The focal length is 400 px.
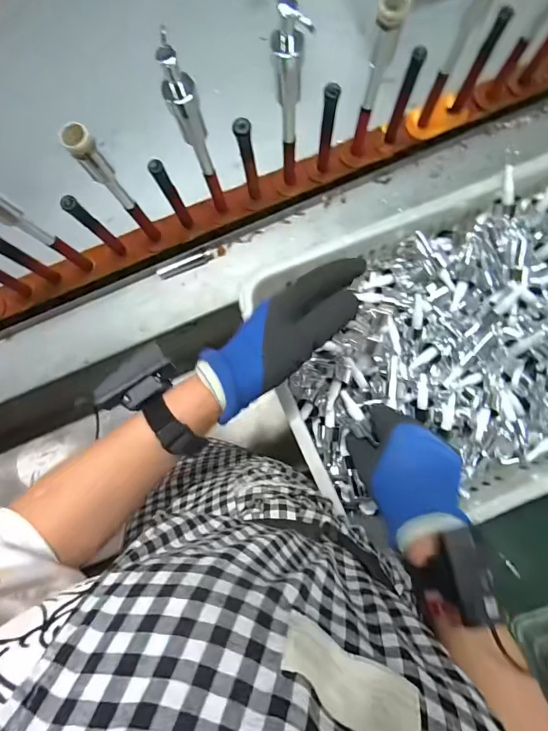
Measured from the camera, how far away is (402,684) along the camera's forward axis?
0.181m

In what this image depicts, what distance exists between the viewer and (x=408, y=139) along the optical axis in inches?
22.57

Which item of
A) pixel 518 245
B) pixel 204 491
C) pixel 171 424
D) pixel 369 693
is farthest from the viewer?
pixel 518 245

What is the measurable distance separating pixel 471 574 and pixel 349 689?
0.181m

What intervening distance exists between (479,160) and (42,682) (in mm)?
739

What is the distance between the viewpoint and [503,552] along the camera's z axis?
1.326m

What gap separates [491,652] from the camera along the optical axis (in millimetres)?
309

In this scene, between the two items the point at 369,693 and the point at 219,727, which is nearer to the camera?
the point at 219,727

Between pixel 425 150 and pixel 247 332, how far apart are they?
1.485 feet

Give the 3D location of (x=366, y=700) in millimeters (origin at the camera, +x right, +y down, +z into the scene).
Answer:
(40, 143, 171)

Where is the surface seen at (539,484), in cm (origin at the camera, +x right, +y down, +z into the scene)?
(29.3, 13.2, 44.1)

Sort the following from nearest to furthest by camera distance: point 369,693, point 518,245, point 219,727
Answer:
point 219,727 < point 369,693 < point 518,245

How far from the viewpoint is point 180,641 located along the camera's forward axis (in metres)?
0.164

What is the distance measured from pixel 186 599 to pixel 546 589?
60.59 inches

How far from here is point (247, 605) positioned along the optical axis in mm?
184

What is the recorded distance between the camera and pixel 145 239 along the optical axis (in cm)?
57.9

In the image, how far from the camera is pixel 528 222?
1.631 ft

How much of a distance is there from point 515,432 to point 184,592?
45.9 centimetres

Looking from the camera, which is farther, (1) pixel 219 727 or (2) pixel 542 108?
(2) pixel 542 108

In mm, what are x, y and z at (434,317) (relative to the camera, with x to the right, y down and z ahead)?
(204, -61, 507)

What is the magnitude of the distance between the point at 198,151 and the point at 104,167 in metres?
0.103

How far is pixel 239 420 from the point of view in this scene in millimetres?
877

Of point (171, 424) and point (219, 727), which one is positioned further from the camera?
point (171, 424)
